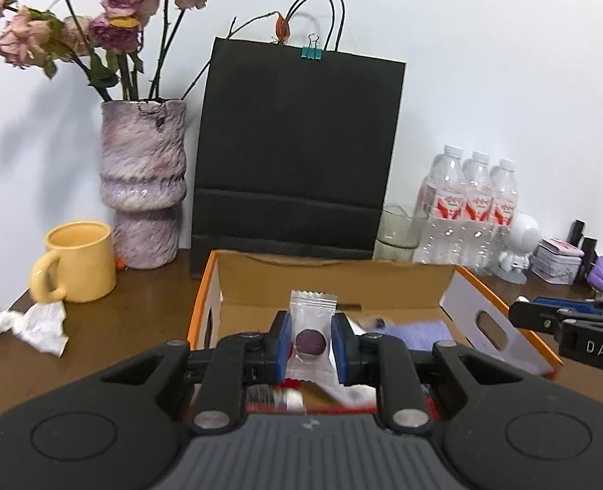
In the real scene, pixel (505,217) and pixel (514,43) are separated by 34.8 centimeters, point to point.
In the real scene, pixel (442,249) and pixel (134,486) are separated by 60.2 centimeters, point to point.
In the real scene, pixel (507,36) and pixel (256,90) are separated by 49.6 centimeters, point to point.
